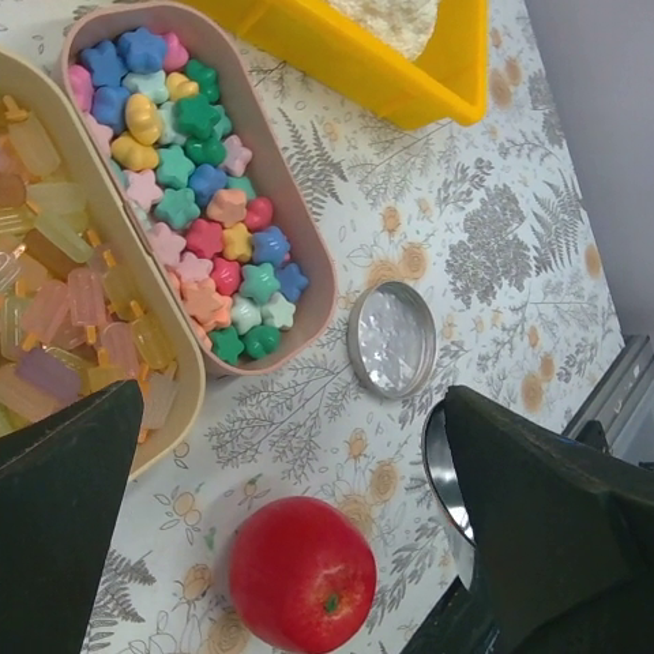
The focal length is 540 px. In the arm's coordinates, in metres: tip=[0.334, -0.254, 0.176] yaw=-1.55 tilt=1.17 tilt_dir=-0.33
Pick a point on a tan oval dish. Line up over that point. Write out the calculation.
Tan oval dish: pixel (205, 40)
Where the gripper would land: (101, 407)
Error right in the image ≈ 0.026 m
Error up in the image ≈ 0.194 m
Image right, in the arm's axes = (cos(yaw), sin(yaw)) = (cos(-1.55), sin(-1.55)) = (0.021, -1.000)
Image up, in the arm's axes = (-sin(yaw), cos(yaw)) = (1.000, 0.021)
Move = error right * image right + error up * image up = 0.026 * (0.021, -1.000) + 0.194 * (1.000, 0.021) = (0.195, -0.022) m
Goal = tip + move = (0.334, -0.254) + (0.195, -0.022) = (0.529, -0.276) m
Distance to move = sqrt(0.195^2 + (-0.022)^2) = 0.196 m
Lined up already (within 0.02 m)? 0.196 >= 0.02, so no
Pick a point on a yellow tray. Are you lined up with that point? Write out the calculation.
Yellow tray: pixel (420, 82)
Where the gripper would land: (101, 407)
Error right in the image ≈ 0.167 m
Error up in the image ≈ 0.214 m
Image right, in the arm's axes = (cos(yaw), sin(yaw)) = (cos(-1.55), sin(-1.55)) = (0.021, -1.000)
Image up, in the arm's axes = (-sin(yaw), cos(yaw)) = (1.000, 0.021)
Move = error right * image right + error up * image up = 0.167 * (0.021, -1.000) + 0.214 * (1.000, 0.021) = (0.218, -0.163) m
Goal = tip + move = (0.334, -0.254) + (0.218, -0.163) = (0.552, -0.417) m
Distance to move = sqrt(0.218^2 + (-0.163)^2) = 0.272 m
Lined up (within 0.02 m)? 0.272 >= 0.02, so no
